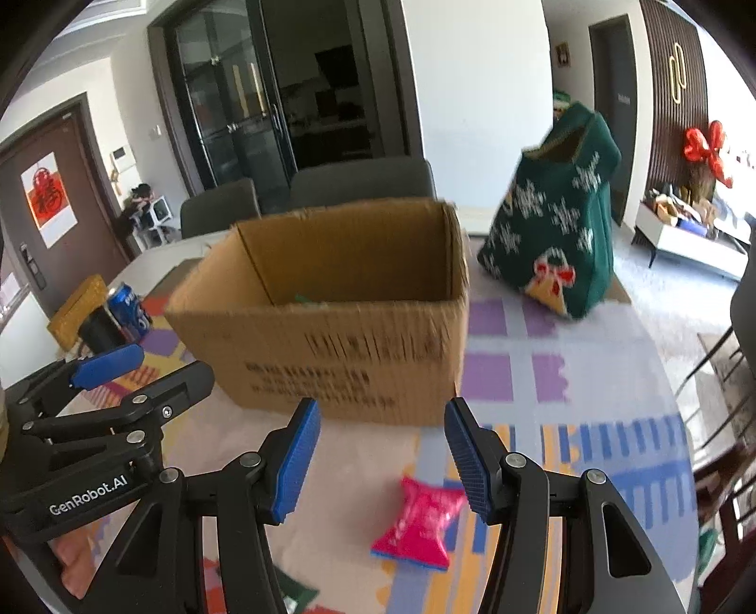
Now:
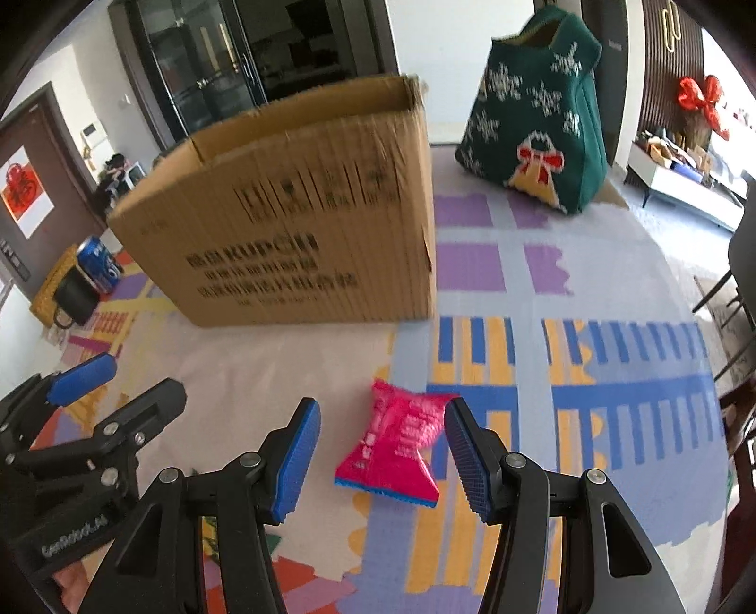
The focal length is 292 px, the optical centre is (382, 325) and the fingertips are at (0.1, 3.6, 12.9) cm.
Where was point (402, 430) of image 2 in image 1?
[426, 518]
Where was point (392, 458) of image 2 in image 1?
[417, 538]
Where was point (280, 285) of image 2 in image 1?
[329, 397]
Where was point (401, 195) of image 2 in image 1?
[442, 357]
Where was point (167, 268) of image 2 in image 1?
[223, 366]
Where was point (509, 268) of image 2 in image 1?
[517, 378]
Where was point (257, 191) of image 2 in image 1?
[325, 340]
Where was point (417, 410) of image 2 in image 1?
[437, 502]
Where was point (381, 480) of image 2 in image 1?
[407, 552]
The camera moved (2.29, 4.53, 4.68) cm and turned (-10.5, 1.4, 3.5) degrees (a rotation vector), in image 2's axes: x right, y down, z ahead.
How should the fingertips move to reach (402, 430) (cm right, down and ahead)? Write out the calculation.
Match in image 1: (426, 518)
Lens distortion: too large to triangulate
Depth ≈ 14.6 cm
Right of the camera ≈ 1.1 cm
Down from the camera ≈ 5.5 cm
Offset = (right, down, depth) - fingertips = (1.1, 5.5, 14.6) - (0.1, 3.6, 12.9) = (1.0, 1.9, 1.7) cm
Would the fingertips close on that exact spot? no
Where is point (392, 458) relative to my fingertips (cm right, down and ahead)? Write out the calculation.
Match in image 1: (417, 538)
Lens distortion: too large to triangulate
Depth ≈ 13.9 cm
Right of the camera ≈ 0.5 cm
Down from the camera ≈ 6.9 cm
Offset = (right, down, depth) - fingertips = (0.5, 6.9, 13.9) - (0.1, 3.6, 12.9) = (0.4, 3.3, 1.0) cm
Would the fingertips close on that exact spot? no
